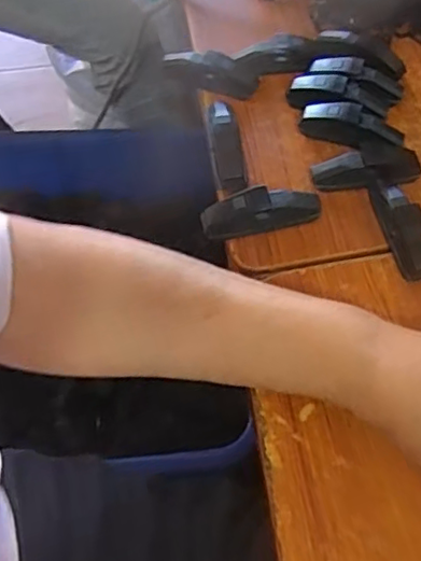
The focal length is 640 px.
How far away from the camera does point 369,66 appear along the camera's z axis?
44.0 cm

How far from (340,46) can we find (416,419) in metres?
0.290

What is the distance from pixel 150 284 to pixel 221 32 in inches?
10.95

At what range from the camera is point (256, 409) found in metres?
0.351

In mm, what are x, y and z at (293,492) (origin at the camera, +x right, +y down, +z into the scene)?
(43, 100, 334)

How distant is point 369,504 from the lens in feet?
1.077

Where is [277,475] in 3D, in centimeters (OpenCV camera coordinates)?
(3.5, 9.2, 33.7)

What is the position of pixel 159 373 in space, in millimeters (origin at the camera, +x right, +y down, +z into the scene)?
(-24, 44, 349)

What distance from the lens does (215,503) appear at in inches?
17.31

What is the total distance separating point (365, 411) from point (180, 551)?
0.174 m

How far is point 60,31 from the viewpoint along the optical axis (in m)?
0.798

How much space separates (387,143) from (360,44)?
3.72 inches

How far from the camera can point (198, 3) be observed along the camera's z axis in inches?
20.52

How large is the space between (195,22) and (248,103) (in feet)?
0.403

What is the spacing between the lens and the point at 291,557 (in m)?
0.322

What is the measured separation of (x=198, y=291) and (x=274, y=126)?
0.167 m

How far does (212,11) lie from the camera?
525mm

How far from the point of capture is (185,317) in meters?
0.332
